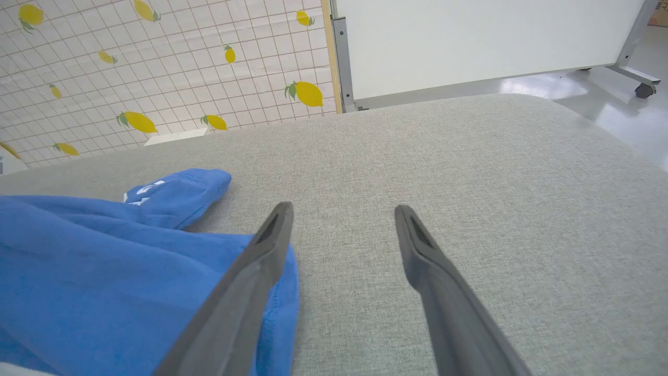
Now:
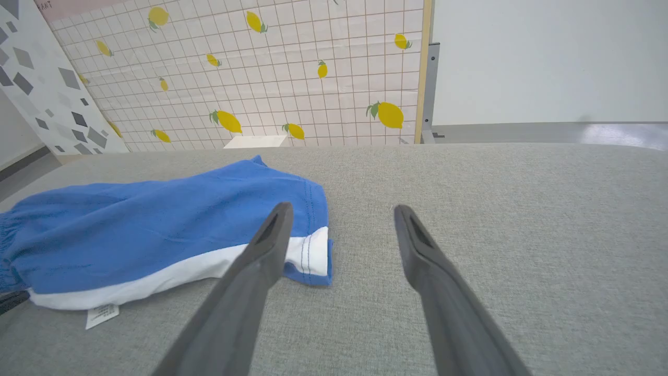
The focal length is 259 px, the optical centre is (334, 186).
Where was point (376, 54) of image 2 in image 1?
[281, 33]
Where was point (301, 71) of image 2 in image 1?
[208, 58]
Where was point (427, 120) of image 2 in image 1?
[348, 95]
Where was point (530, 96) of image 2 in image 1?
[434, 61]
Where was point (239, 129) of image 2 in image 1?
[154, 129]
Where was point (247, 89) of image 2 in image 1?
[152, 84]
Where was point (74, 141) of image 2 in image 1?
out of view
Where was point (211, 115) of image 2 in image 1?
[118, 117]
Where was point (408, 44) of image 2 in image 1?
[311, 20]
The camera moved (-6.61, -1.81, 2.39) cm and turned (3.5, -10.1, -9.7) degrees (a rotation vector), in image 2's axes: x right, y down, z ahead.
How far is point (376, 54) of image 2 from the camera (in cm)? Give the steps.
Same point in image 1: (281, 33)
Lens distortion: small
Corrected for the turn = (281, 33) rotated by (-3.5, 10.1, 9.7) degrees = (352, 53)
Parallax in x = 352 - 376 = -24 px
Pixels from centre = 352 - 334 = 18 px
Depth = (focal length * move right - pixels from centre * move ahead) / parallax = (259 * (-6.61) - 18 * 2.39) / (-24) = (-1711.99 - 43.02) / (-24) = -1755.01 / (-24) = 73.1 cm
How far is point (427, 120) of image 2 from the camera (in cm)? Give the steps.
Same point in image 1: (348, 95)
Lens distortion: small
Corrected for the turn = (348, 95) rotated by (-3.5, 10.1, 9.7) degrees = (408, 117)
Parallax in x = 408 - 427 = -19 px
Pixels from centre = 408 - 334 = 74 px
Depth = (focal length * move right - pixels from centre * move ahead) / parallax = (259 * (-6.61) - 74 * 2.39) / (-19) = (-1711.99 - 176.86) / (-19) = -1888.85 / (-19) = 99.4 cm
